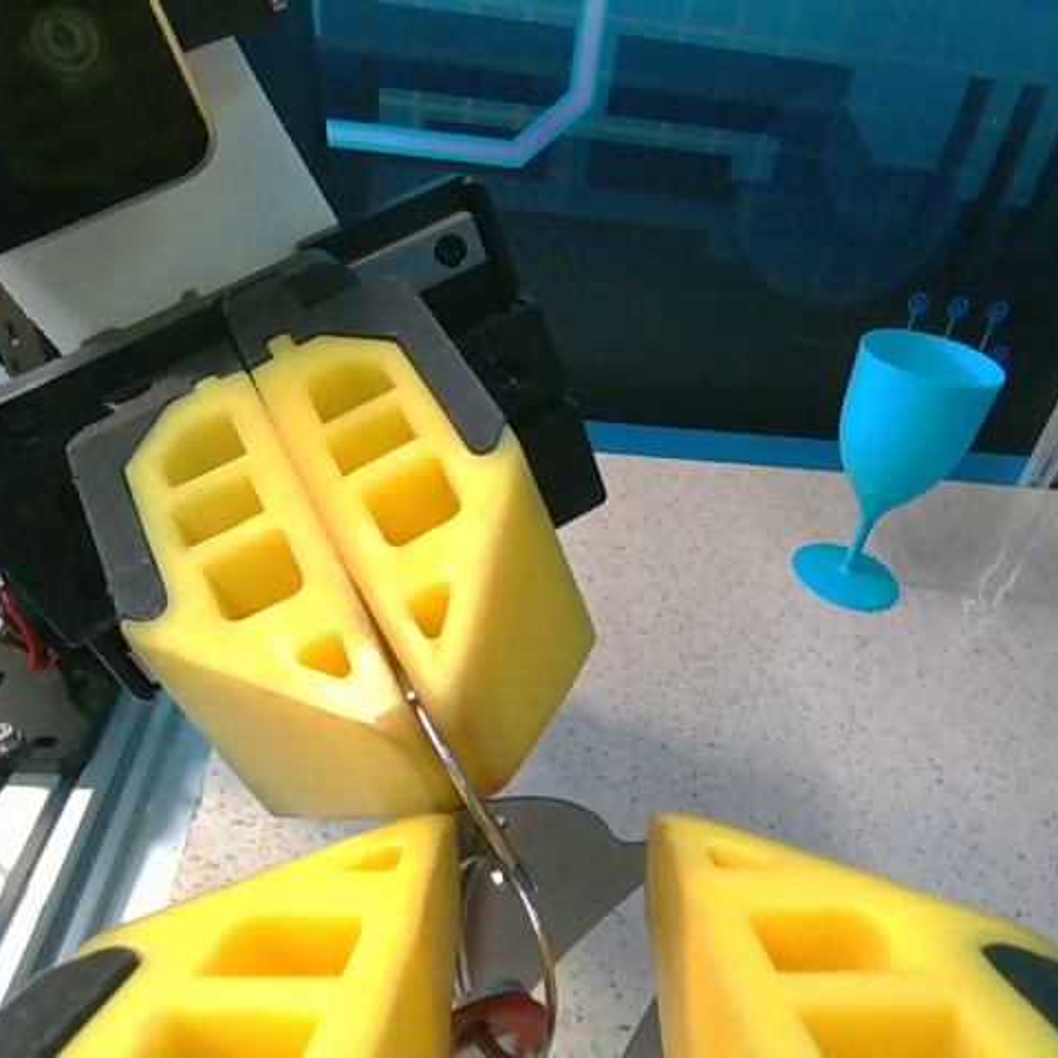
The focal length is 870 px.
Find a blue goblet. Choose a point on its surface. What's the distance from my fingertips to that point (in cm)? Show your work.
Where the fingertips would meet: at (553, 858), depth ≈ 9.3 cm
Blue goblet: at (922, 391), depth ≈ 48.3 cm
Forward = object depth − fingertip depth = 48.3 − 9.3 = 39.0 cm
Right of the fingertips ≈ 21.3 cm
Down from the fingertips ≈ -11.7 cm
Distance = √(forward² + right² + down²) = √(39.0² + 21.3² + (-11.7)²) = 46.0 cm
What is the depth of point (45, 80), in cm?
10.4
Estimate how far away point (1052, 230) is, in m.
0.70
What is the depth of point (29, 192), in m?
0.11
